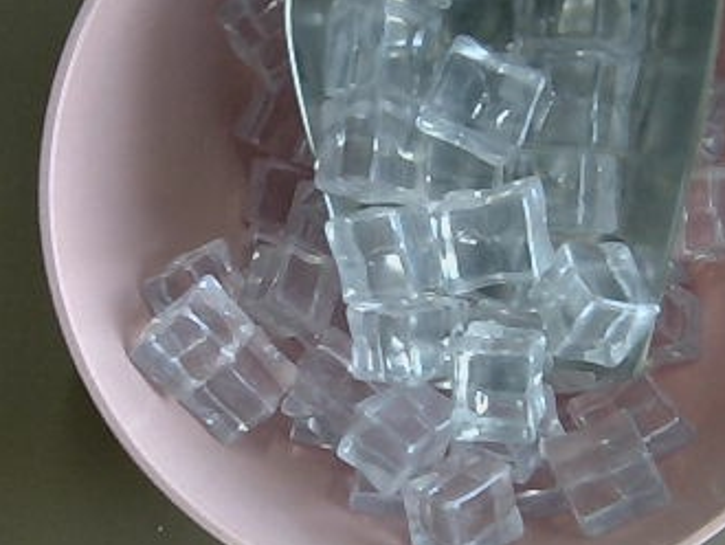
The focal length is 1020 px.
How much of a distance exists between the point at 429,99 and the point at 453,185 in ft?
0.07

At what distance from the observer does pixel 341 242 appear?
10.10 inches

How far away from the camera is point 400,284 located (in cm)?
25.5

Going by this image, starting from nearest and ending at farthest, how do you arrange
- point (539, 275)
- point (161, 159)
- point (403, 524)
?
point (539, 275) < point (403, 524) < point (161, 159)

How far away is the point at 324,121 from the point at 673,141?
0.277 ft

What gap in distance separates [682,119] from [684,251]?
0.183 feet

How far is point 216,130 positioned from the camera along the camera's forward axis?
0.32 m

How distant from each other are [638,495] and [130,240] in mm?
153

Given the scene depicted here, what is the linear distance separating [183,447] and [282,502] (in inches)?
1.30

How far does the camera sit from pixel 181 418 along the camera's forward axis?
0.896ft

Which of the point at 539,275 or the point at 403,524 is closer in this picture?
the point at 539,275

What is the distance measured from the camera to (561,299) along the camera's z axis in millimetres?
250

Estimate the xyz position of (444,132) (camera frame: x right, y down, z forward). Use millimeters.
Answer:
(20, -34, 252)

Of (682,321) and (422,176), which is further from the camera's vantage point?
(682,321)

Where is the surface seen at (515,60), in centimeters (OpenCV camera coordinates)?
(3.7, -5.1, 25.2)

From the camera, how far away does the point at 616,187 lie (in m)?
0.26

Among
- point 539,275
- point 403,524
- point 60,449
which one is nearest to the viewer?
point 539,275

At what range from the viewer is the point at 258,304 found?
0.28 m

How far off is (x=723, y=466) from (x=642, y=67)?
0.333ft

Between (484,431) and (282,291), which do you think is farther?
(282,291)

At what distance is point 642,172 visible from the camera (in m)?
0.26

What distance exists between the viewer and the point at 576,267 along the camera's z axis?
250mm

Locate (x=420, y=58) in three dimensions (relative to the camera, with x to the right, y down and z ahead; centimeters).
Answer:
(1.4, -5.3, 25.5)
